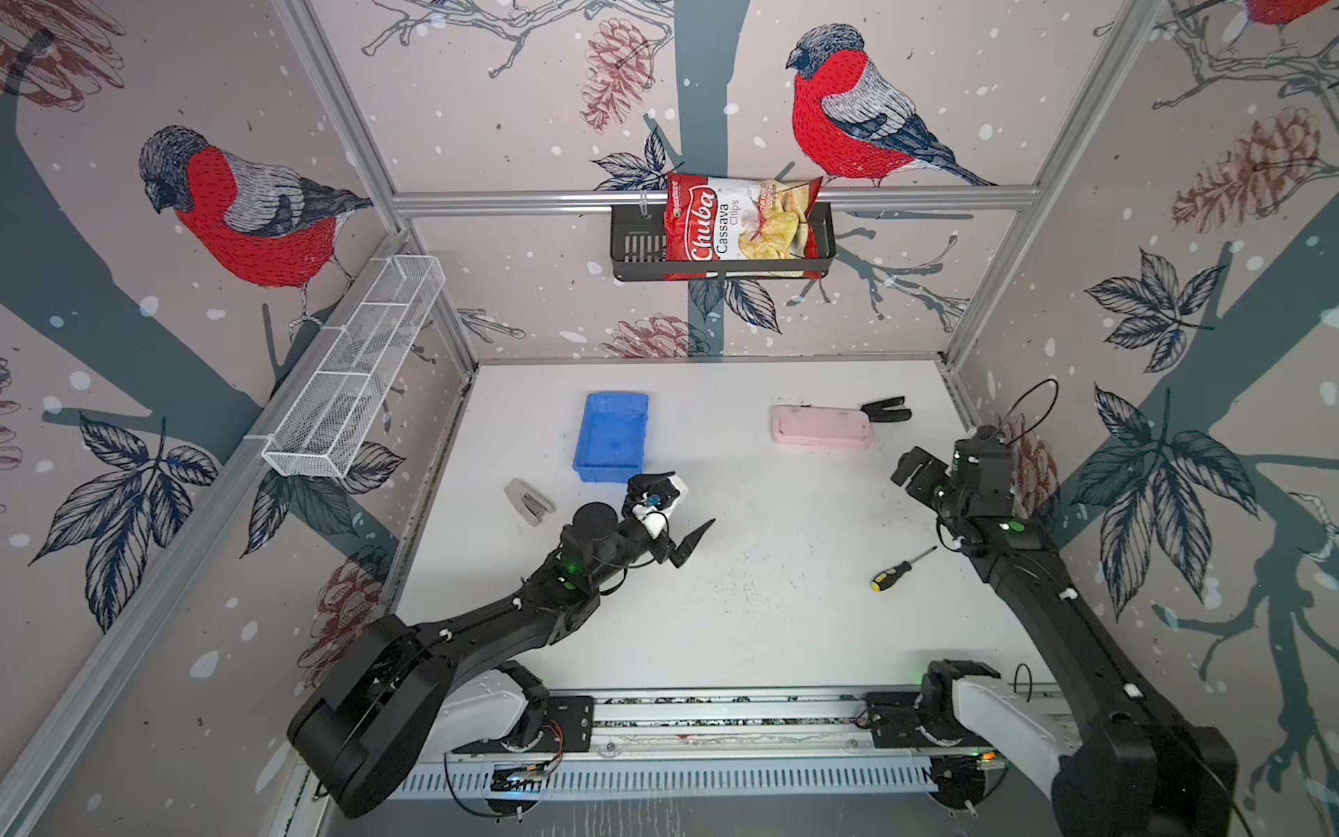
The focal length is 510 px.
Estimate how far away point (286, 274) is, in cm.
73.1
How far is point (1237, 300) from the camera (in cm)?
61.0
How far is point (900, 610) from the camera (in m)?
0.861
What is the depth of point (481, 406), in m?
1.161
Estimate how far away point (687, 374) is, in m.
1.261
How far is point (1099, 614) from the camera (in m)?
0.847
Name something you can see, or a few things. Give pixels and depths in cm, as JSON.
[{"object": "white wire mesh shelf", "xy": [358, 354], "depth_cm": 81.4}, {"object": "red cassava chips bag", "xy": [711, 217], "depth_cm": 88.5}]
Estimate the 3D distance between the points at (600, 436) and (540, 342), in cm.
30.4
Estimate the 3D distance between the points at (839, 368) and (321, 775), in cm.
116.4
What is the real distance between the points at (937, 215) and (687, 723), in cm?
101.1
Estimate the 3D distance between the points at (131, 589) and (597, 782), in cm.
59.0
